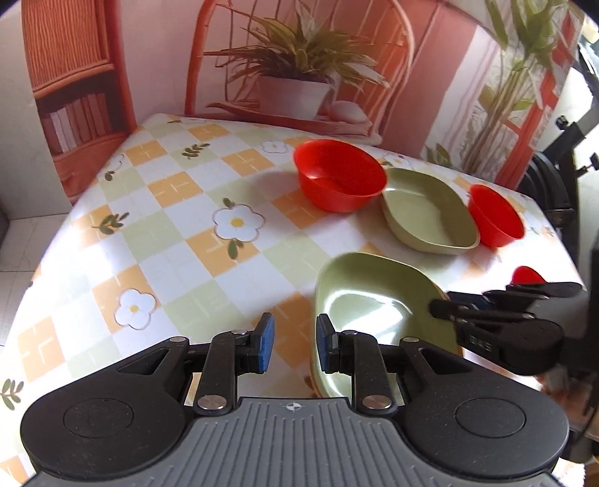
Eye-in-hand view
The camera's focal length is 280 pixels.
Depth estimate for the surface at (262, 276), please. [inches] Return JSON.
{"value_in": 10.7}
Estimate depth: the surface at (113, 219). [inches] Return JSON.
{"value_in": 11.1}
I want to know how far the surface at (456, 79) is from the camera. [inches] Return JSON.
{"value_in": 17.8}
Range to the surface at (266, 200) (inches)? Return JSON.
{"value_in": 13.4}
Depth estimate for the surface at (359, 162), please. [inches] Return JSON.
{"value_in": 14.3}
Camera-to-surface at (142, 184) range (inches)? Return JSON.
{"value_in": 12.8}
